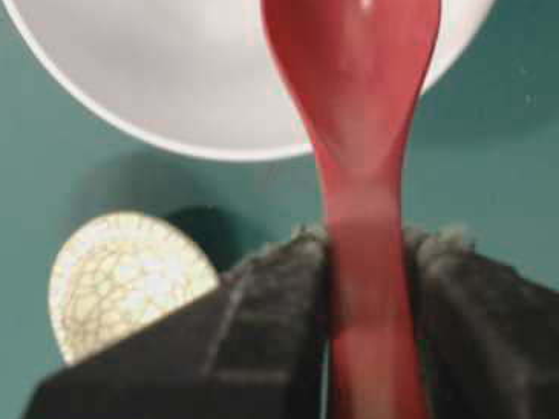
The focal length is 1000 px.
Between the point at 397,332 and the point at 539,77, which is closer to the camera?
the point at 397,332

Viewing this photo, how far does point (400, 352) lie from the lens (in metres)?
0.142

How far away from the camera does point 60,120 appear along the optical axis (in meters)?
0.359

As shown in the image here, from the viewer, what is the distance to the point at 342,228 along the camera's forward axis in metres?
0.154

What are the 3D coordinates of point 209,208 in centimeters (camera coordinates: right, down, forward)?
(-2.5, 0.0, 34.9)

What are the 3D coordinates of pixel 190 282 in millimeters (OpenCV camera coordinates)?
(-30, 25, 338)

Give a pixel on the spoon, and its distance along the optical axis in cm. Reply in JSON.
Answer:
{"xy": [354, 55], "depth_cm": 16.3}

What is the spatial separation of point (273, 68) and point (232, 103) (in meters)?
0.019

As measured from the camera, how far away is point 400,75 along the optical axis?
16.1 centimetres

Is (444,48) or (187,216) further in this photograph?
(187,216)

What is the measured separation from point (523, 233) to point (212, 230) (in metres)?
0.107

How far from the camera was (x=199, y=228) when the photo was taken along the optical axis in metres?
0.351

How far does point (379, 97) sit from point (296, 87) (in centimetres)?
1.4

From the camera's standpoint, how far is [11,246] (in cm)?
37.3

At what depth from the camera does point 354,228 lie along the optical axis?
0.153 metres

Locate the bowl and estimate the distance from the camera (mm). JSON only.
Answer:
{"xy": [134, 9], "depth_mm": 313}

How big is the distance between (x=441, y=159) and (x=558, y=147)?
3.7 cm

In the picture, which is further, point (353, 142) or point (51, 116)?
point (51, 116)

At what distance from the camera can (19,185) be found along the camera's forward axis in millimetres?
368
